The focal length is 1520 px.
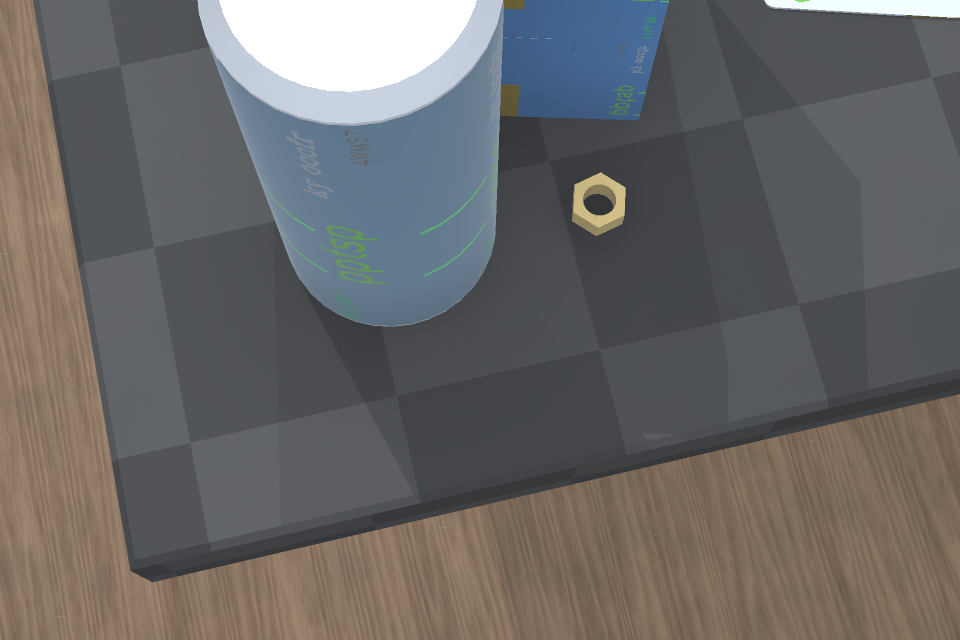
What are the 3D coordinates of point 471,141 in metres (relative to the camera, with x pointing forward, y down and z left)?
(0.288, -0.034, 0.002)

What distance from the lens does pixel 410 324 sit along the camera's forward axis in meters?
0.376

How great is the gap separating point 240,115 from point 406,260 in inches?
2.42

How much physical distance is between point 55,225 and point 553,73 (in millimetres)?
1080

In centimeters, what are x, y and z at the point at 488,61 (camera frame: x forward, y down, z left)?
(26.6, -4.5, -0.1)

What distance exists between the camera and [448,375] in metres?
0.377

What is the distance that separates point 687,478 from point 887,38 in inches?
36.81

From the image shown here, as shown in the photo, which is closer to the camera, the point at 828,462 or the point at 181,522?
the point at 181,522

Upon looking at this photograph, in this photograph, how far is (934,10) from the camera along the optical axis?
40.4cm

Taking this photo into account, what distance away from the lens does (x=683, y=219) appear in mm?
388

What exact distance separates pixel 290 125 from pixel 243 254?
0.422 ft

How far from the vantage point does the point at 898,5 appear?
0.404 m

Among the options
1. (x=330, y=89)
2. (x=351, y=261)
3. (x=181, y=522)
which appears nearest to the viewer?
(x=330, y=89)

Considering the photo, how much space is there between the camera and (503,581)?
128.6 centimetres

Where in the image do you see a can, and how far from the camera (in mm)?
(371, 141), 263 mm

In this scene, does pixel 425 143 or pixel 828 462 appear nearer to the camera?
pixel 425 143

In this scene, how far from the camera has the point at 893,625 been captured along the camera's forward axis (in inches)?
50.27

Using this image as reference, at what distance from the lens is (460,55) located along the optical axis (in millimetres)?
256
